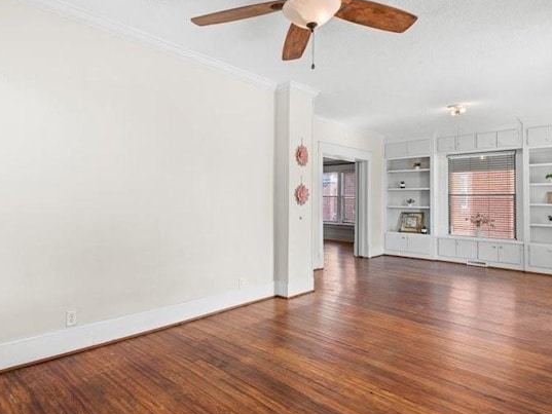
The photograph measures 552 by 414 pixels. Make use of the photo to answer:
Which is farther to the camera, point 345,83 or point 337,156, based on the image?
point 337,156

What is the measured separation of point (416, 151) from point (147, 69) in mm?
6527

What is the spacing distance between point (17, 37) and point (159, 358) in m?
2.74

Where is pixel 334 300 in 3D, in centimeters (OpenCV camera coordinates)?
(75, 121, 444)

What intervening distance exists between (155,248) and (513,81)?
473 cm

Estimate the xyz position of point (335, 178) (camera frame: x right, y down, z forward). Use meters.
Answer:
(1.85, -0.91, 10.79)

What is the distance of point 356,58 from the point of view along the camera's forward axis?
12.1 ft

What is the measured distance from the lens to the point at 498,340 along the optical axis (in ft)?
10.7

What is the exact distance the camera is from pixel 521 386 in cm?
246

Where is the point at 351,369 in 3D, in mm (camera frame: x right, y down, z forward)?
(568, 1243, 2639)

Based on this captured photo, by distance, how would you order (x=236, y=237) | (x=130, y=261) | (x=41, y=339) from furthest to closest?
(x=236, y=237)
(x=130, y=261)
(x=41, y=339)

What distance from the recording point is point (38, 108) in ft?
8.42

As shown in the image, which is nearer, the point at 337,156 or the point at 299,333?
the point at 299,333

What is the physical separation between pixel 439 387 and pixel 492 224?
592 centimetres

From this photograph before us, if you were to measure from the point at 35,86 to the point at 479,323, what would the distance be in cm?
474

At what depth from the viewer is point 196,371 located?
8.31ft

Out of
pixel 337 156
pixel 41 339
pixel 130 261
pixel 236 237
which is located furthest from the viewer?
pixel 337 156

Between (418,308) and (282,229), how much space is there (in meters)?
1.91

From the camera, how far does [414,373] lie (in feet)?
8.55

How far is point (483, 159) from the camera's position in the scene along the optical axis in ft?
24.1

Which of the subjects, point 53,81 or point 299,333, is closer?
point 53,81

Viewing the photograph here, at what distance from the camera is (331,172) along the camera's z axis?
426 inches

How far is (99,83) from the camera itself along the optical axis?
9.57ft
